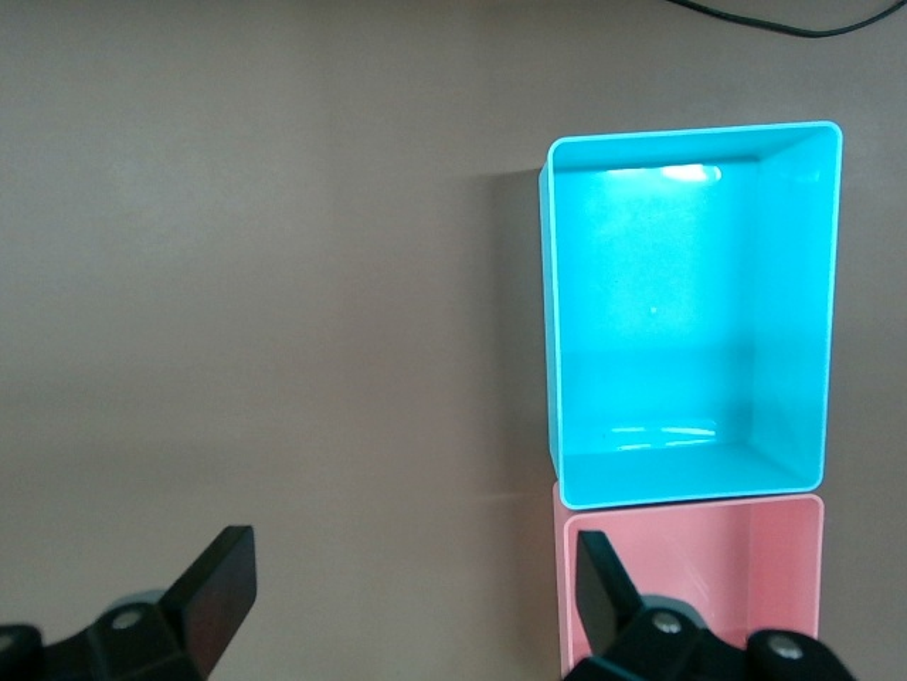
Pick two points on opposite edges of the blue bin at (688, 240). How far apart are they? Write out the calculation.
Real size ≈ 31.9 cm
Opposite edges: (689, 131), (703, 498)
Size in the image = √((703 - 689)² + (498 - 131)²) = 367 px
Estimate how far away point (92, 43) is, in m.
0.499
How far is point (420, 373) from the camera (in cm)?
56.4
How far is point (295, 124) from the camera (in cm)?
51.6
